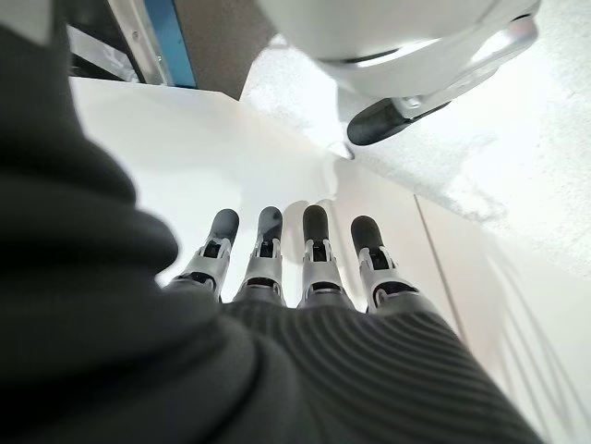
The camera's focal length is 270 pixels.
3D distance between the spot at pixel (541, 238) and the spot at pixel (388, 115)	34.8 centimeters
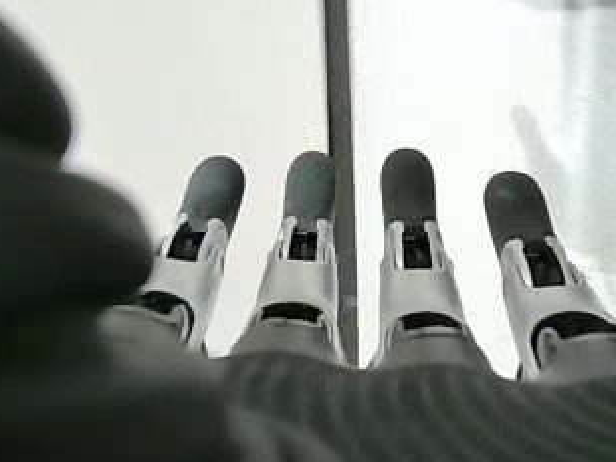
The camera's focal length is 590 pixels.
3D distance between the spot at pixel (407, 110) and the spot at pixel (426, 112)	2.2 centimeters
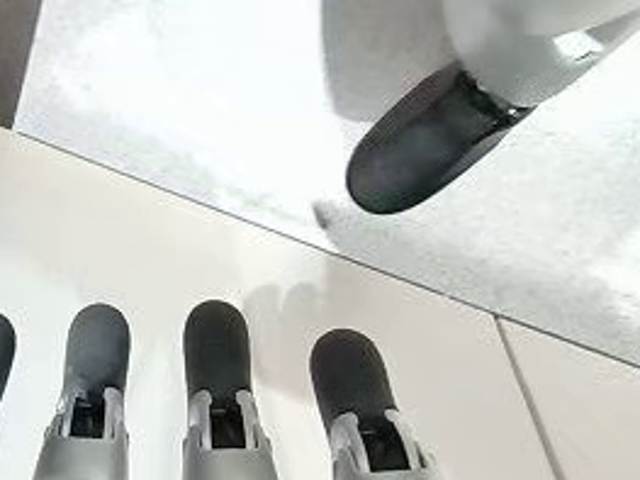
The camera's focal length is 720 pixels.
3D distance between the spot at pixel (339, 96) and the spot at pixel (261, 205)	9.5 centimeters
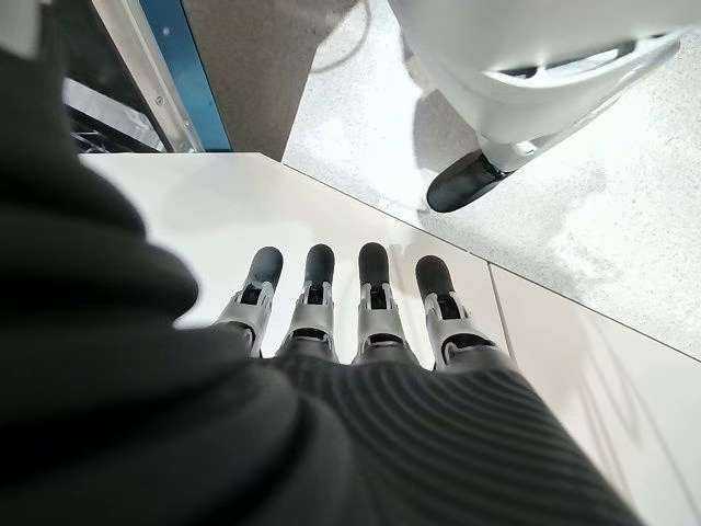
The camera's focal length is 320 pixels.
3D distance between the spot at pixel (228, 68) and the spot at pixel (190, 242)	49.0 centimeters
